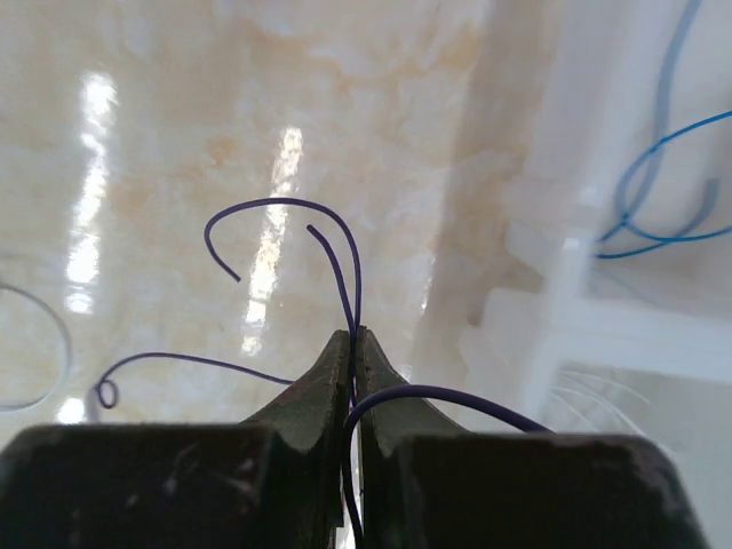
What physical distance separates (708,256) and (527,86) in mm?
121

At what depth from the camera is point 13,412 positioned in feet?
0.76

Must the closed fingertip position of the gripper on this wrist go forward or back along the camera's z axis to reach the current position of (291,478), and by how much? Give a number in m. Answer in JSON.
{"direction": "back", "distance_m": 0.112}

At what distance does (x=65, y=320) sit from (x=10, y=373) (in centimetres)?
4.3

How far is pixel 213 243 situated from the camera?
0.21 m

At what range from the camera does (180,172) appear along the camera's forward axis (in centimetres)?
20.0

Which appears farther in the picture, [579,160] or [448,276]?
[448,276]

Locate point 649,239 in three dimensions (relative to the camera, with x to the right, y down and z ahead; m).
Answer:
(0.135, -0.018, 0.212)

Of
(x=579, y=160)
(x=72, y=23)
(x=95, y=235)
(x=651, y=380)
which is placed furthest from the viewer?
(x=651, y=380)

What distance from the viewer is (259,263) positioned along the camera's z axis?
0.21 m

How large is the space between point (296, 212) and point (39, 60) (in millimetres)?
123

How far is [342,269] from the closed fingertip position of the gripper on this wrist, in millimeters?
71

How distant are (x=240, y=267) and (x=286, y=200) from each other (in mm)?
39

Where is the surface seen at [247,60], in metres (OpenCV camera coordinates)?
(-0.050, -0.092, 0.188)

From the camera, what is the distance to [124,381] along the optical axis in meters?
0.23

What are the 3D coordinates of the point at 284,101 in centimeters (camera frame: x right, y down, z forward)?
(-3.5, -7.7, 19.3)

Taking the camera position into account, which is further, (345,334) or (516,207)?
(516,207)

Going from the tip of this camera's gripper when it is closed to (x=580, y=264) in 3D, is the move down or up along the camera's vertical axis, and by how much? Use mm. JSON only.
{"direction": "up", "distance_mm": 24}

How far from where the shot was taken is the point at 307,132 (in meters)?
0.20

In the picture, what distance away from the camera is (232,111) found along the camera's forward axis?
194 mm

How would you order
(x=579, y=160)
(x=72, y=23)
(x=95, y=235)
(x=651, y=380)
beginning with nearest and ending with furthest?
1. (x=579, y=160)
2. (x=72, y=23)
3. (x=95, y=235)
4. (x=651, y=380)

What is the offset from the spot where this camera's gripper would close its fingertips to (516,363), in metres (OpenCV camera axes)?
(0.057, 0.010, 0.009)

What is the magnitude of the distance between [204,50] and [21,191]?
0.10 meters

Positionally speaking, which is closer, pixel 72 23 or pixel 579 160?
pixel 579 160

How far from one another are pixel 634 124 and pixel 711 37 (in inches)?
1.74

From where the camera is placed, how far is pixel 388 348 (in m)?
0.23

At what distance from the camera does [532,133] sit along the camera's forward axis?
19.9cm
